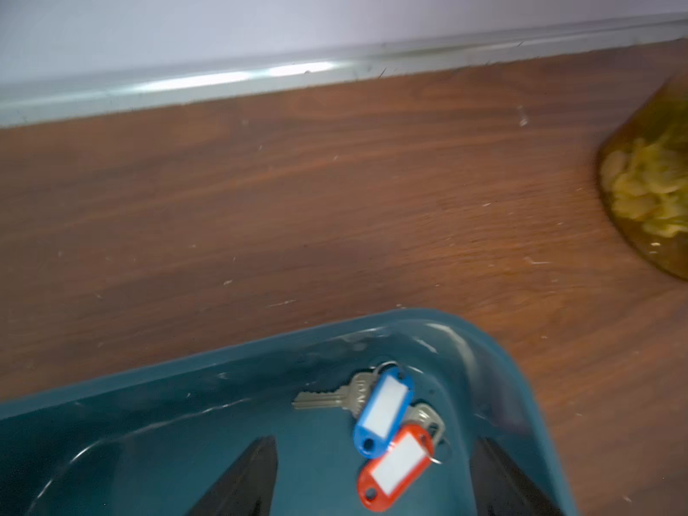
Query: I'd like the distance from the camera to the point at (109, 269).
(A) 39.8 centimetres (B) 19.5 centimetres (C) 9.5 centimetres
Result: B
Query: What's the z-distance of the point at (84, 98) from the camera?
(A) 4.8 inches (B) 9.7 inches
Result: B
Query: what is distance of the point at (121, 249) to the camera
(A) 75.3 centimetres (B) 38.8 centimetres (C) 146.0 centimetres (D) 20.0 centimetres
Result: D
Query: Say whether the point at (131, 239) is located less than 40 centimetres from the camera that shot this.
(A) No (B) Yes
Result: B
